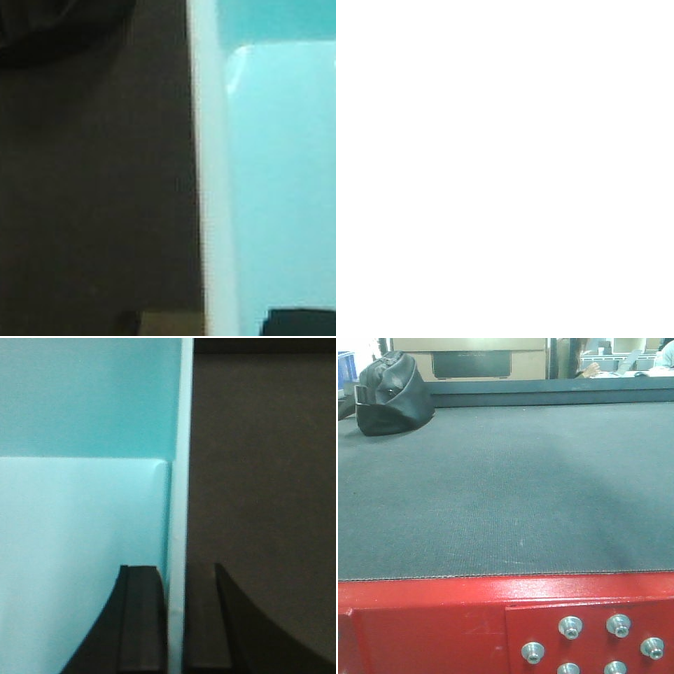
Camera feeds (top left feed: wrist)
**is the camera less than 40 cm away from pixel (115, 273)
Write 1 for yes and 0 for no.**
0

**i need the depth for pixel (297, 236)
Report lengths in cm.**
21.5

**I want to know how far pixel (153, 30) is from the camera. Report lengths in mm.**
580

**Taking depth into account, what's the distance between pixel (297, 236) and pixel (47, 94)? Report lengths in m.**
0.387

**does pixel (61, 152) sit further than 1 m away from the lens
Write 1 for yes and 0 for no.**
0

